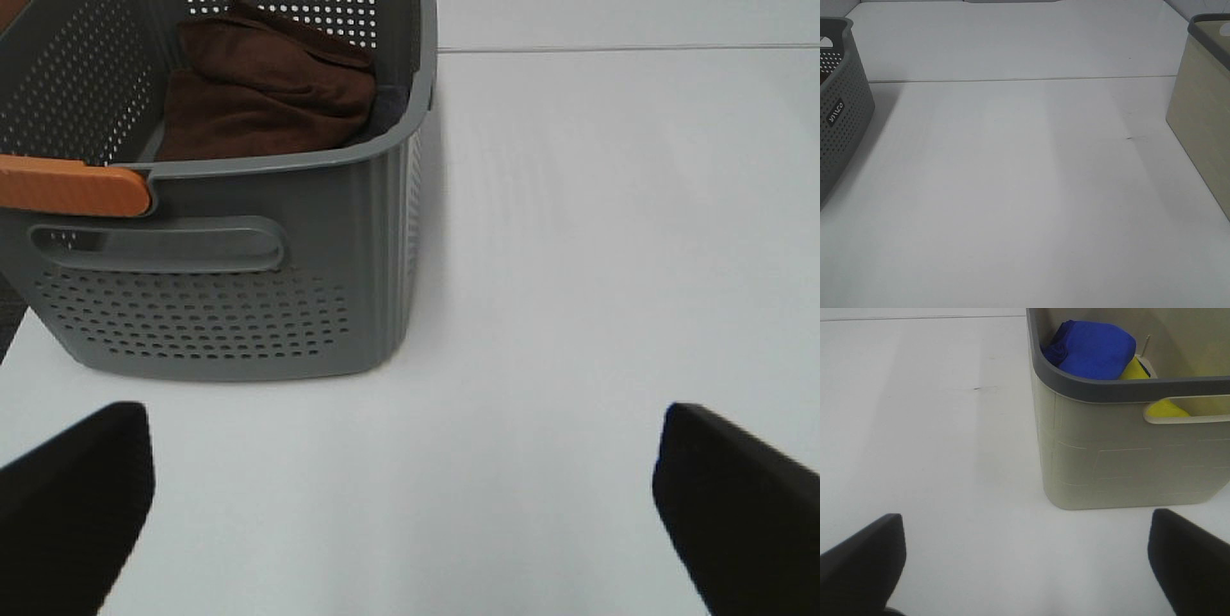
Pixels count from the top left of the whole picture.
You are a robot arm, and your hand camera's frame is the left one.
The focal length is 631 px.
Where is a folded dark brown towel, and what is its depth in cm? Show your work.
Position in the image: (268, 91)
Endpoints: (168, 80), (375, 80)
Size in pixels = 375 - 168 = 207 px
Actual size ~ 17.0 cm
Distance from the camera = focal length * actual size / size in pixels = 631 * 17.0 / 207 = 51.8 cm
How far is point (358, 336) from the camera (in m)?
0.35
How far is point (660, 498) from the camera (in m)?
0.12
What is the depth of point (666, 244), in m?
0.45
